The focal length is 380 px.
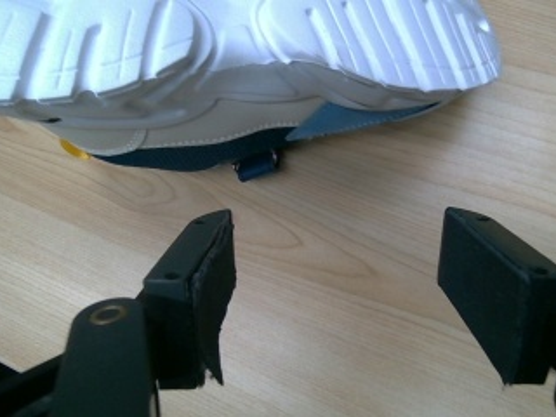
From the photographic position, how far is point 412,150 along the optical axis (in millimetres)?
194

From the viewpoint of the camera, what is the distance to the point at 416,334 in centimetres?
17.6

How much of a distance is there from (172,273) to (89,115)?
0.239 feet

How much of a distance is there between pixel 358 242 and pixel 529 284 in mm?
124

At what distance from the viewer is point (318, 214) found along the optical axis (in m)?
0.198

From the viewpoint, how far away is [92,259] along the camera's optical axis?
219 millimetres

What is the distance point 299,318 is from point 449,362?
73 millimetres

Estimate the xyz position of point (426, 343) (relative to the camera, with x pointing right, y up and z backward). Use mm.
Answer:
(71, -64, -174)

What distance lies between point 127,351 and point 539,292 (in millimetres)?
72

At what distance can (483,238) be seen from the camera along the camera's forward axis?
82 mm

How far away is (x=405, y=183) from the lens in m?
0.191

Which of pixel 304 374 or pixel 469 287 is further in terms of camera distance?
pixel 304 374

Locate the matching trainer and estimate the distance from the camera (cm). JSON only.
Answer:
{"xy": [200, 59], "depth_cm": 12.1}

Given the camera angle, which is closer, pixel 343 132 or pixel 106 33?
pixel 106 33

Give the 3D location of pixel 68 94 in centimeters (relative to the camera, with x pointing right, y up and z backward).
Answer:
(-5.6, 3.1, -10.5)

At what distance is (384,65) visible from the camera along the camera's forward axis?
0.130 metres

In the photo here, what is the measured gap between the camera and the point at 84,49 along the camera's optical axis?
0.109 meters

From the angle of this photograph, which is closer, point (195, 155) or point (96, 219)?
point (195, 155)
